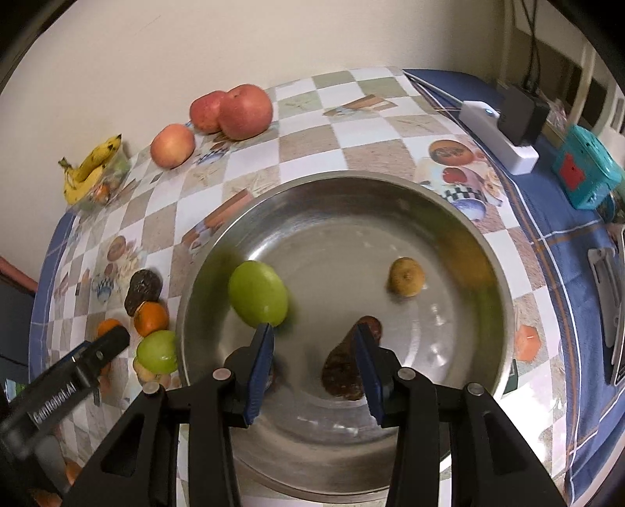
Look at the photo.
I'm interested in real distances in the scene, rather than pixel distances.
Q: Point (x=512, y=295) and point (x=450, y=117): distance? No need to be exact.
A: 24 centimeters.
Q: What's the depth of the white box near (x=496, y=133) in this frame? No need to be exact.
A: 18 centimeters.
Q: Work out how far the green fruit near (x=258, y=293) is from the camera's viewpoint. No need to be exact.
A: 15 centimeters.
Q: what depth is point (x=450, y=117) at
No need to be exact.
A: 23 centimeters.
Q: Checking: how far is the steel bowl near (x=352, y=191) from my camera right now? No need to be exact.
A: 18 centimeters.
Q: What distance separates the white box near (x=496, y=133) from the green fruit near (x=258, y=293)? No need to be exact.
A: 30 centimeters.
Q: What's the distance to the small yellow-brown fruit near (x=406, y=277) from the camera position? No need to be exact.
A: 15 centimeters.
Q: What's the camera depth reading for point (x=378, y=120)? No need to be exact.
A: 24 centimeters.
